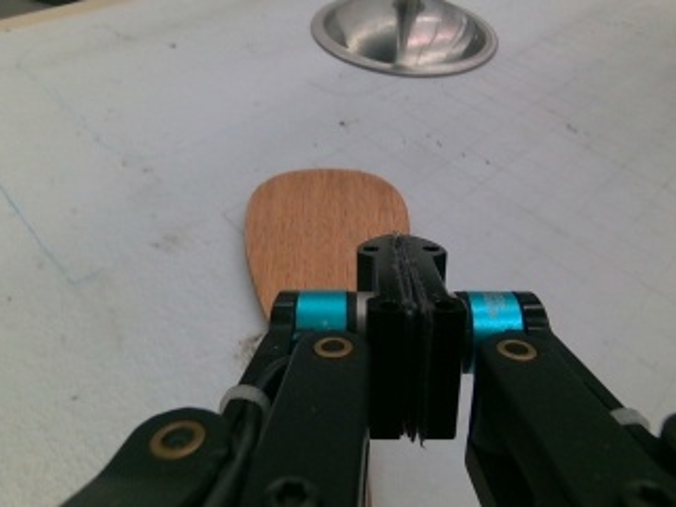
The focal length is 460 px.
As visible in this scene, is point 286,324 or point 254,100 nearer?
point 286,324

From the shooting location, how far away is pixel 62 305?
0.182 meters

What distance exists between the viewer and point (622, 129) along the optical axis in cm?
29.0

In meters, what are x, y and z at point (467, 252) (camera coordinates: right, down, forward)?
(0.061, 0.000, 0.212)

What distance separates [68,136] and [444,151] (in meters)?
0.212

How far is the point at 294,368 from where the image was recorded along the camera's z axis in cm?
6.3

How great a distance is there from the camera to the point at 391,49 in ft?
1.109

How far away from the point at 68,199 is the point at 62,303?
0.208ft

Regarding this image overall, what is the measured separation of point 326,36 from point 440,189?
7.12 inches

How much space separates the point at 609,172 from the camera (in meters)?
0.258

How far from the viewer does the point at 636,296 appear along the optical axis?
19.9cm

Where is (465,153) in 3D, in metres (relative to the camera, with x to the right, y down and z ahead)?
(0.075, -0.059, 0.264)

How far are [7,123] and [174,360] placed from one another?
19.4 cm

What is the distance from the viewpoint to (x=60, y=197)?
22.4 centimetres

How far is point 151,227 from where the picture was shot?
213 mm

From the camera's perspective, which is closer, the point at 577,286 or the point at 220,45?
the point at 577,286

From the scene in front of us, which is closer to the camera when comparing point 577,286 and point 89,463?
point 89,463
